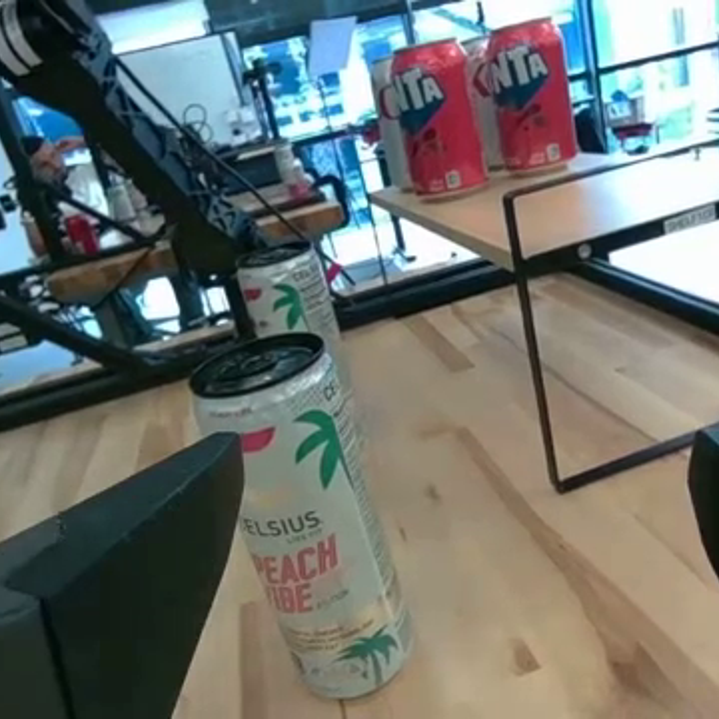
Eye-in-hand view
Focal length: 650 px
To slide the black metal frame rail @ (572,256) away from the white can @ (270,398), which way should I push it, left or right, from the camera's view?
right
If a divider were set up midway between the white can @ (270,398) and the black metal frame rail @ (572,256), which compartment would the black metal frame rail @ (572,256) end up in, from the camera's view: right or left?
right
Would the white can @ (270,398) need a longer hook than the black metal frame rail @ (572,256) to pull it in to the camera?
no
